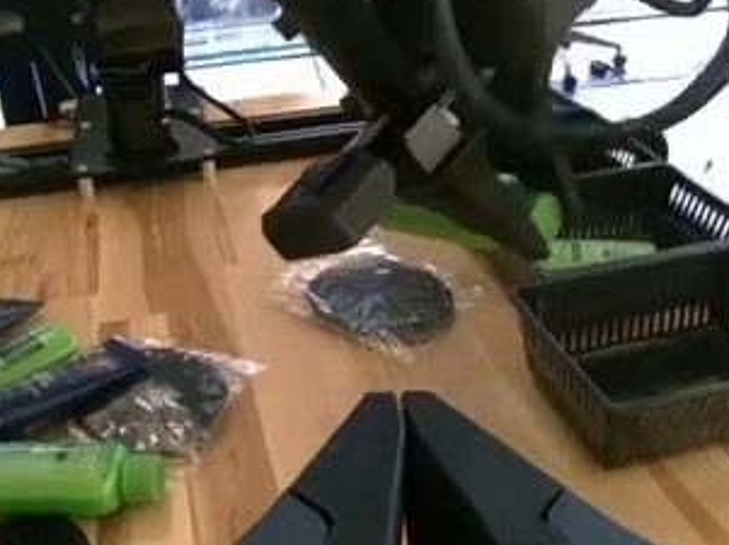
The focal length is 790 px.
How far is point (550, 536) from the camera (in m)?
0.066
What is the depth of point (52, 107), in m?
1.057
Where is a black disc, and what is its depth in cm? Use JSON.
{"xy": [376, 296], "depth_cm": 52.4}
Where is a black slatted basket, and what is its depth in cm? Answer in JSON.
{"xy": [689, 347], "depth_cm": 46.8}
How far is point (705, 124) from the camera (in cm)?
295.9
